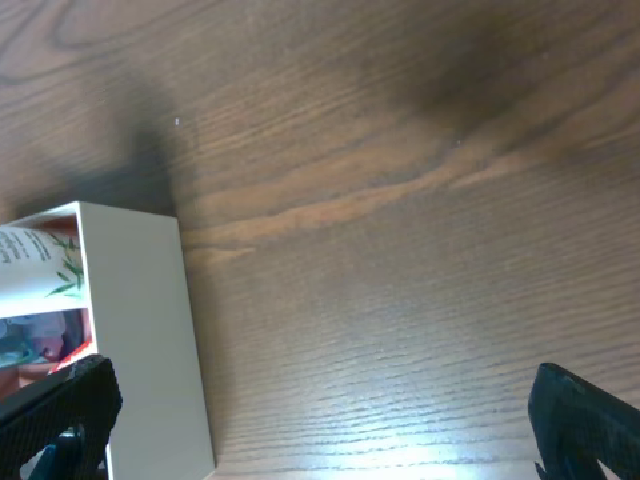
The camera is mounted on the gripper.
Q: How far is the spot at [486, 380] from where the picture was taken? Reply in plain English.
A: The scene depth at the spot at [486, 380] is 0.256 m.
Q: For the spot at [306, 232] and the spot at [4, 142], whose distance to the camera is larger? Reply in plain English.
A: Checking the spot at [306, 232] against the spot at [4, 142], the farther from the camera turns out to be the spot at [4, 142].
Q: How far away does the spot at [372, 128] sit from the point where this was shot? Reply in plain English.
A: From where the picture was taken, the spot at [372, 128] is about 0.288 m away.
